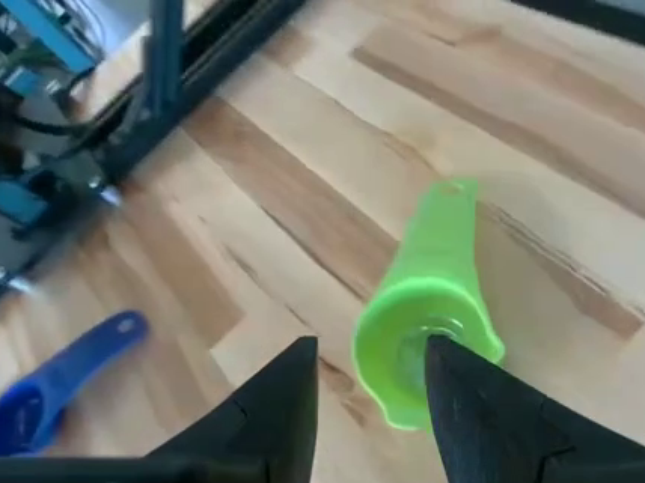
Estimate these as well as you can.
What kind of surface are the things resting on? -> They are resting on a light wooden surface with a striped plank pattern.
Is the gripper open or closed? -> The gripper is open, with a gap between its fingers.
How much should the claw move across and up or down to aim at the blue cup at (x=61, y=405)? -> Go 190 mm to the left and 134 mm down.
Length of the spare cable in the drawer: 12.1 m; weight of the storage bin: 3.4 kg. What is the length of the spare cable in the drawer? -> 12.1 m
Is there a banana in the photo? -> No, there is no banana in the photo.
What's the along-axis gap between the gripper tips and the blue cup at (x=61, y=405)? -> Something like 173 mm.
